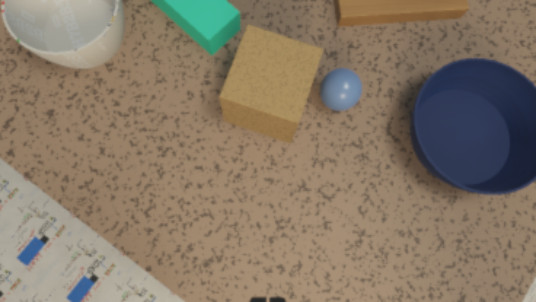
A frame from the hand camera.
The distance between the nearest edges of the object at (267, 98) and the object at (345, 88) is 0.009 m.
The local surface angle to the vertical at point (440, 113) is 90 degrees.
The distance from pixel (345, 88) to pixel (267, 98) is 0.084 m.
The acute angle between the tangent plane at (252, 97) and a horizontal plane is 1 degree.
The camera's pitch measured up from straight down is 15 degrees.
